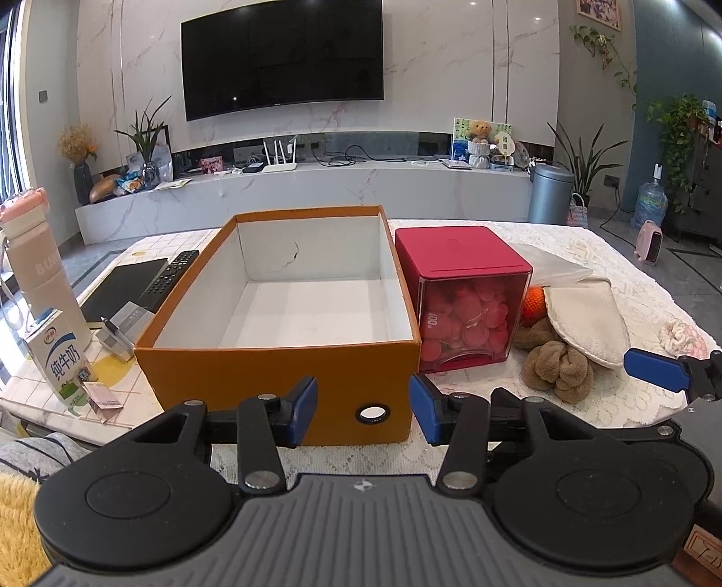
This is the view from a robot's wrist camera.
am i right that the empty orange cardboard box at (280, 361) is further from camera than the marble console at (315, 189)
no
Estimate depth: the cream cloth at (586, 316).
approx. 30.6 cm
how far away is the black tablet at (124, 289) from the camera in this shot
approx. 47.5 cm
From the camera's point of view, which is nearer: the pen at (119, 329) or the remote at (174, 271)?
the pen
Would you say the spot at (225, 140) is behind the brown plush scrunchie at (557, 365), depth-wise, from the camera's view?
yes
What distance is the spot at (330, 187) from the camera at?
approx. 171.4 cm
